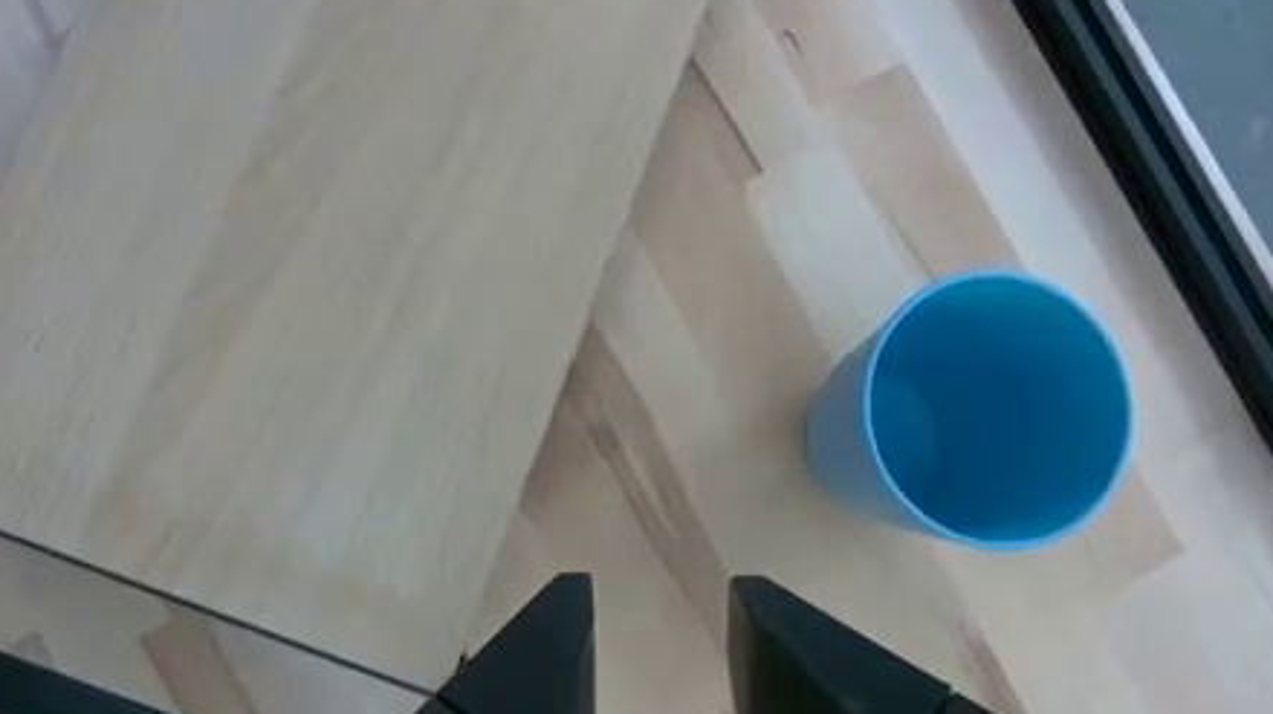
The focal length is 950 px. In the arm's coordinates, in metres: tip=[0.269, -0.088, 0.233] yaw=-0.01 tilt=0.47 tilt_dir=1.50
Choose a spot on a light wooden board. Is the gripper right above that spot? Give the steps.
Light wooden board: pixel (235, 385)
Where the gripper would land: (603, 573)
Error right in the picture ≈ -0.122 m
Error up in the picture ≈ 0.061 m
Picture right, in the arm's axes = (cos(yaw), sin(yaw)) = (cos(-0.01), sin(-0.01)) = (1.000, -0.010)
Picture up, in the arm's axes = (-sin(yaw), cos(yaw)) = (0.010, 1.000)
Move = error right × picture right + error up × picture up = -0.122 × (1.000, -0.010) + 0.061 × (0.010, 1.000) = (-0.121, 0.062) m
Goal = tip + move = (0.269, -0.088) + (-0.121, 0.062) = (0.148, -0.026) m
Length of the move = √((-0.121)² + 0.062²) = 0.136 m
Lined up (within 0.02 m)? 0.136 ≥ 0.02, so no
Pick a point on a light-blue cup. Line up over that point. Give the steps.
Light-blue cup: pixel (967, 429)
Where the gripper would land: (603, 573)
Error right in the picture ≈ 0.131 m
Error up in the picture ≈ 0.052 m
Picture right, in the arm's axes = (cos(yaw), sin(yaw)) = (cos(-0.01), sin(-0.01)) = (1.000, -0.010)
Picture up, in the arm's axes = (-sin(yaw), cos(yaw)) = (0.010, 1.000)
Move = error right × picture right + error up × picture up = 0.131 × (1.000, -0.010) + 0.052 × (0.010, 1.000) = (0.132, 0.051) m
Goal = tip + move = (0.269, -0.088) + (0.132, 0.051) = (0.401, -0.037) m
Length of the move = √(0.132² + 0.051²) = 0.142 m
Lined up before moving (within 0.02 m)? 0.142 ≥ 0.02, so no
